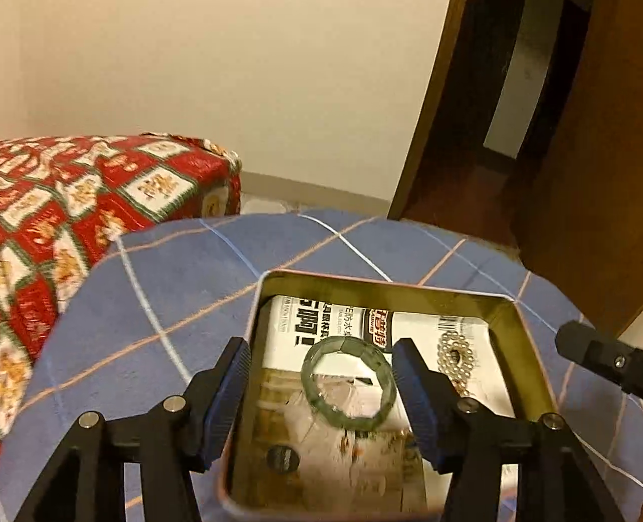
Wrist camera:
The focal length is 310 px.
the depth at the spot at pixel 396,470?
(A) 15.2 centimetres (B) 26.4 centimetres
A
Measure the straight-line distance from the spot at pixel 263,279 to the spot at pixel 396,470.
(A) 14.8 centimetres (B) 29.8 centimetres
A
What's the depth to the spot at pixel 255,304?
(A) 33.4 centimetres (B) 118.9 centimetres (C) 63.0 centimetres (D) 17.7 centimetres
D
What's the as-the-crow-flies distance from the spot at pixel 255,304 to the spot at pixel 284,447?
(A) 17.5 centimetres (B) 8.8 centimetres
B
Give me the range from the camera to the spot at pixel 399,154.
(A) 500.2 centimetres (B) 63.4 centimetres (C) 251.3 centimetres (D) 126.3 centimetres
D
